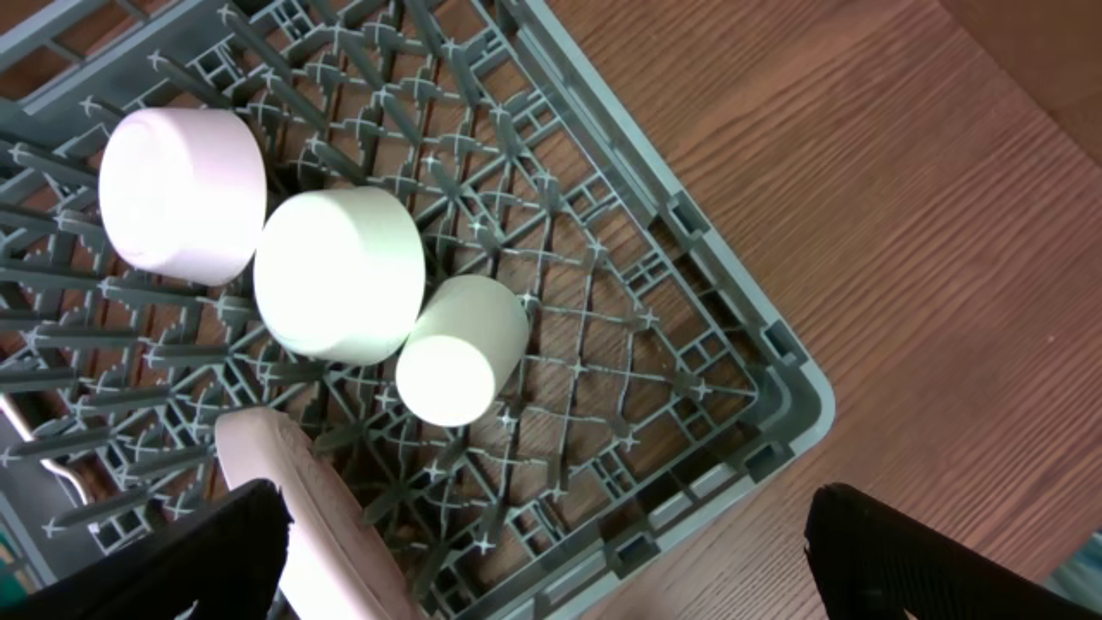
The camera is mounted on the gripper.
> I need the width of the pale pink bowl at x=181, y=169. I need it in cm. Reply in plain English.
Around 10.2 centimetres across.
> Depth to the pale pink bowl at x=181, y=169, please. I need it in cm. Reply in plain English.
32.4 centimetres, roughly.
